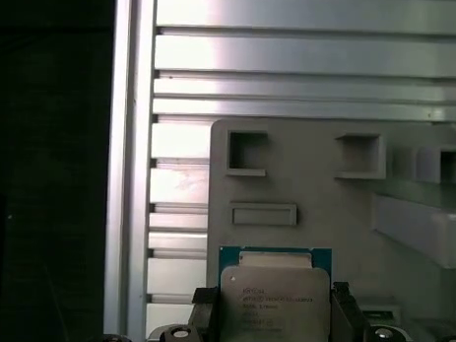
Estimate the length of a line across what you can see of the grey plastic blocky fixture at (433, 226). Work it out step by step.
Physical size ≈ 2.8 cm
Edges: (428, 257), (436, 208)
Apparent size = √((436 - 428)² + (257 - 208)²) = 50 px
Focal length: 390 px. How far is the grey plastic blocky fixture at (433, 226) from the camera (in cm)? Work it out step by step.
Distance = focal length × physical size / apparent size = 390 × 2.8 / 50 = 21.8 cm
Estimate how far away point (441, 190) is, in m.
0.342
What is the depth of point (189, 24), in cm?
35.4
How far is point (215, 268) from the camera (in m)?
0.336
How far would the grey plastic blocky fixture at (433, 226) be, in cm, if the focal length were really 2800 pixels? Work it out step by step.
Distance = focal length × physical size / apparent size = 2800 × 2.8 / 50 = 156.8 cm
